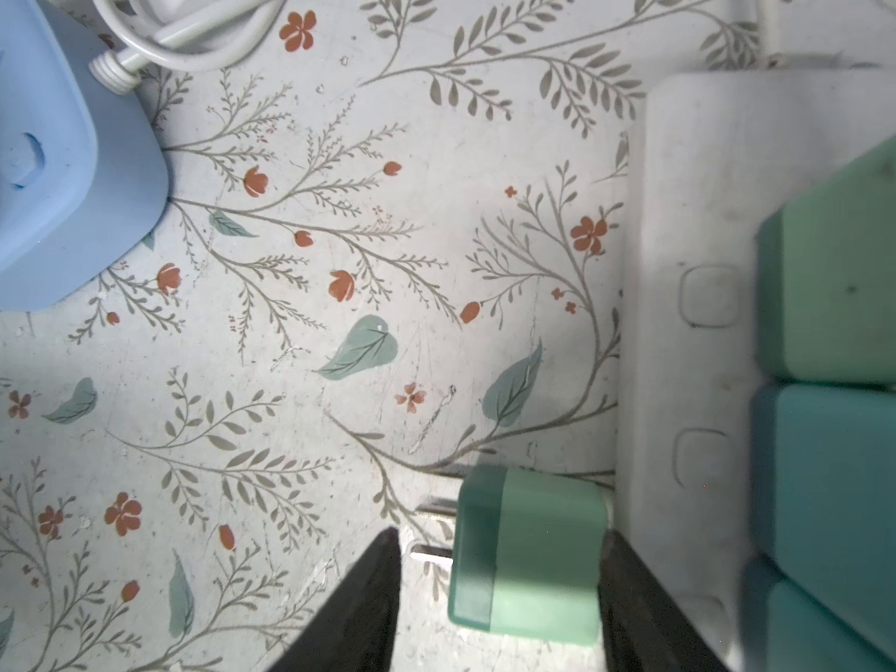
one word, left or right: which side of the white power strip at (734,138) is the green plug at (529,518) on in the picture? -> left
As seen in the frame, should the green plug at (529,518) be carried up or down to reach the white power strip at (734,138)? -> up
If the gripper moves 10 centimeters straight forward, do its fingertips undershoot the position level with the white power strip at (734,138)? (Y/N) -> N
